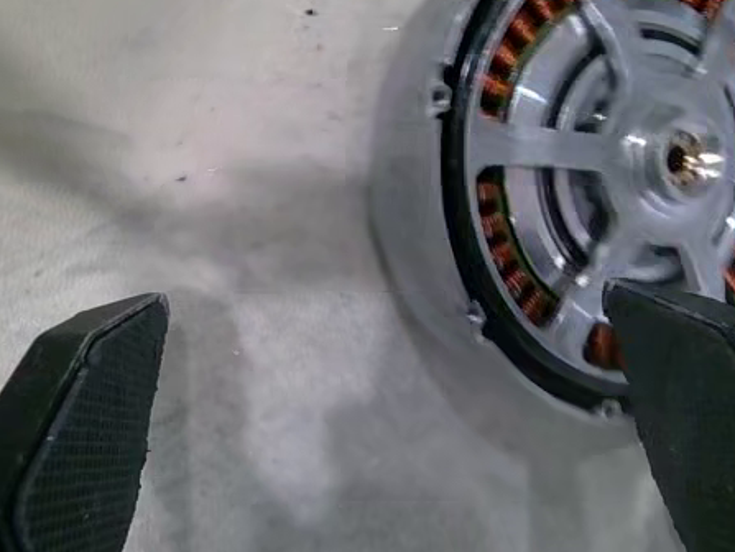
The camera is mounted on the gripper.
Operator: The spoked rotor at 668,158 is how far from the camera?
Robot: 12.5 centimetres
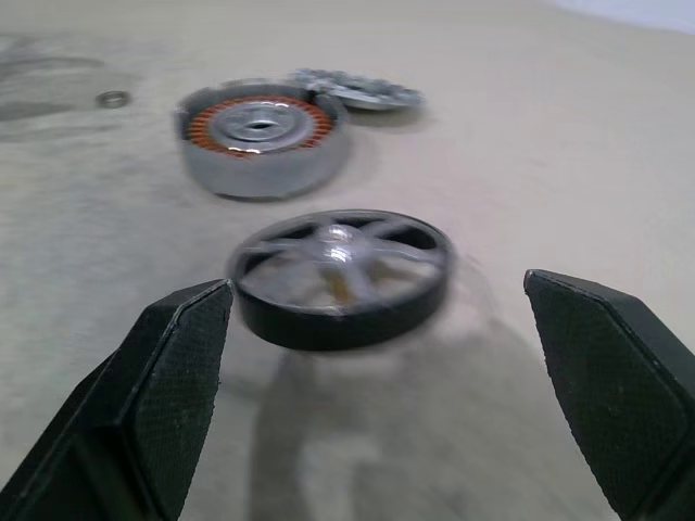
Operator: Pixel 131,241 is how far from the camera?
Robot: 19.0 centimetres
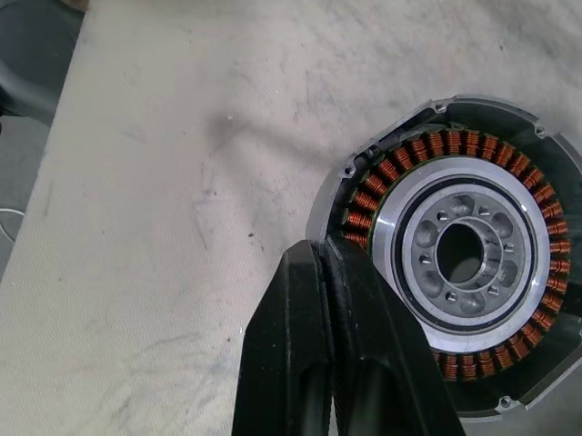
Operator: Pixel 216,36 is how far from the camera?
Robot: 14.0 centimetres
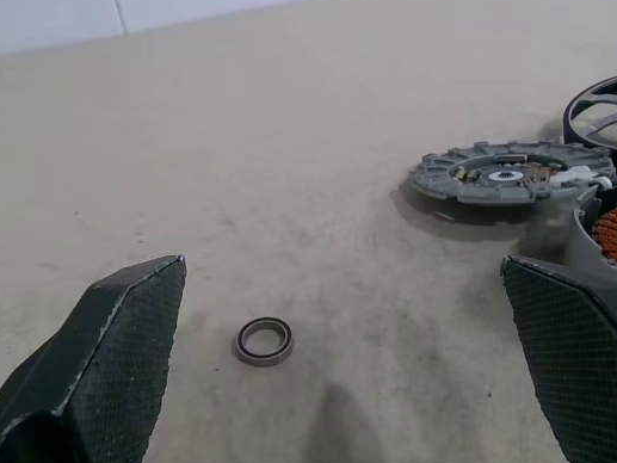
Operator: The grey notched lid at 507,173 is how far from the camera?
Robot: 22.0 centimetres
